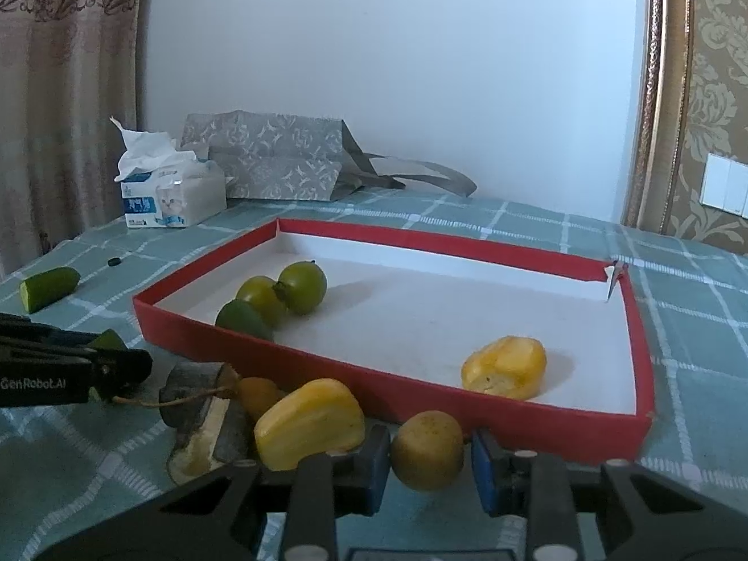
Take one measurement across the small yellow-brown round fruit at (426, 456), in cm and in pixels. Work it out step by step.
Real size ~ 2.7 cm
Edges: (426, 411), (426, 491)
Size in the image = 491 - 411 = 80 px
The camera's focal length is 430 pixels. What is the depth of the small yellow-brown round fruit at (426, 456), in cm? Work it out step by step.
Depth = focal length * real size / size in the image = 430 * 2.7 / 80 = 14.5 cm
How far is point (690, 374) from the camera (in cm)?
26.2
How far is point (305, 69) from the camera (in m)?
0.767
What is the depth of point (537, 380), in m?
0.222
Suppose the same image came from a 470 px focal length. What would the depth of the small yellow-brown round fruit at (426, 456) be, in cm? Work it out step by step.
Depth = focal length * real size / size in the image = 470 * 2.7 / 80 = 15.9 cm
